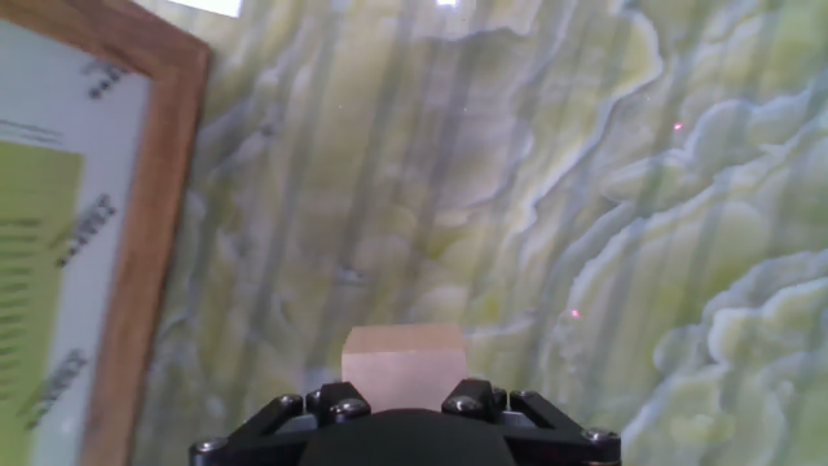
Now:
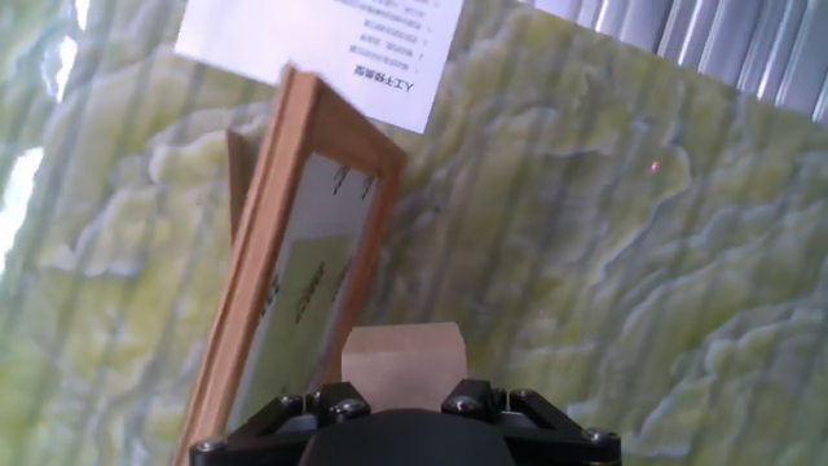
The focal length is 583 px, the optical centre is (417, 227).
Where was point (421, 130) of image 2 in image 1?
[234, 11]
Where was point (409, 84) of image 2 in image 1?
out of view
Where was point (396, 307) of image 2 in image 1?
[220, 281]
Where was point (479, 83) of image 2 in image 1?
out of view
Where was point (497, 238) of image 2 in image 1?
[364, 170]
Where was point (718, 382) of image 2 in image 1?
[733, 374]
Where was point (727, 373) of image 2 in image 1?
[746, 361]
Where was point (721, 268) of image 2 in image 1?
[721, 197]
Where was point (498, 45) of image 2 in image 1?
out of view
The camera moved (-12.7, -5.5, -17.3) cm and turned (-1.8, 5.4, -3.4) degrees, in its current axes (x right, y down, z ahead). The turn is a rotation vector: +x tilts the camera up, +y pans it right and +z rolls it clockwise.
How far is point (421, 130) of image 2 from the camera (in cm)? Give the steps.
Same point in image 1: (234, 11)
Lens distortion: small
Without the rotation = (234, 11) rotated by (1.8, -5.4, 3.4) degrees = (183, -31)
Parallax in x = 183 - 421 = -238 px
Pixels from centre = 183 - 417 = -234 px
Depth = (focal length × move right - pixels from centre × move ahead) / parallax = (583 × (-12.7) - (-234) × (-17.3)) / (-238) = (-7404.1 - 4048.2) / (-238) = -11452.3 / (-238) = 48.1 cm
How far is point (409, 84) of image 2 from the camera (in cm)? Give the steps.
Same point in image 1: out of view, so can't triangulate
Estimated depth ≈ 48.4 cm
